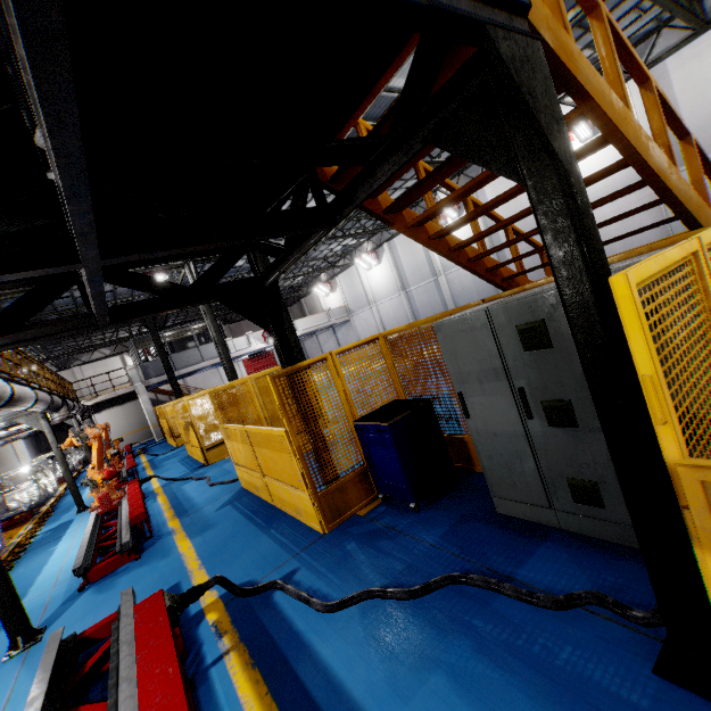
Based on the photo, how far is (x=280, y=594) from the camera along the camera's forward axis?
392 cm

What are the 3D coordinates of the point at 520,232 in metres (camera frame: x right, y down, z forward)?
(2.57, -1.92, 5.71)

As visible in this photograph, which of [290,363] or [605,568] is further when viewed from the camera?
[290,363]

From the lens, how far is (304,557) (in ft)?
14.6

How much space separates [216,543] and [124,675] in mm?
2806

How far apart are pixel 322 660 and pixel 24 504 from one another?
1406cm

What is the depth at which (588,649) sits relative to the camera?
2.31 meters

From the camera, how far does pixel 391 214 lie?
14.1 ft

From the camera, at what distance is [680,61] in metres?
13.4

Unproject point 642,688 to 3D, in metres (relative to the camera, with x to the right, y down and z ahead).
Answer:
(1.58, 1.84, 2.01)

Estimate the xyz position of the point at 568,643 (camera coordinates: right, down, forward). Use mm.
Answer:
(1394, 1886, 2384)

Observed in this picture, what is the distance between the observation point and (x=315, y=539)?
4.77m

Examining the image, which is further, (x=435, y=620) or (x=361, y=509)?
(x=361, y=509)

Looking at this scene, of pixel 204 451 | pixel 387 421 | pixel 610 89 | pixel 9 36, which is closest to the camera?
pixel 9 36

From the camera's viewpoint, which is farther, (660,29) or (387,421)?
(660,29)

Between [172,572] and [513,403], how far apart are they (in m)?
5.31

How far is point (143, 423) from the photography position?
27.6 m

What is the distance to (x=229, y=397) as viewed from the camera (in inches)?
326

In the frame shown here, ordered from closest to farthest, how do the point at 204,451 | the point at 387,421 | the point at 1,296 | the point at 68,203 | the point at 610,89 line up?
the point at 68,203 < the point at 610,89 < the point at 387,421 < the point at 204,451 < the point at 1,296

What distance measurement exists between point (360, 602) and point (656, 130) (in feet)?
17.0

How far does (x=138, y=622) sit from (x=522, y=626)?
3.23 m

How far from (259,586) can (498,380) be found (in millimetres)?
3323

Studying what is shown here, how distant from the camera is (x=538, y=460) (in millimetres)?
3380
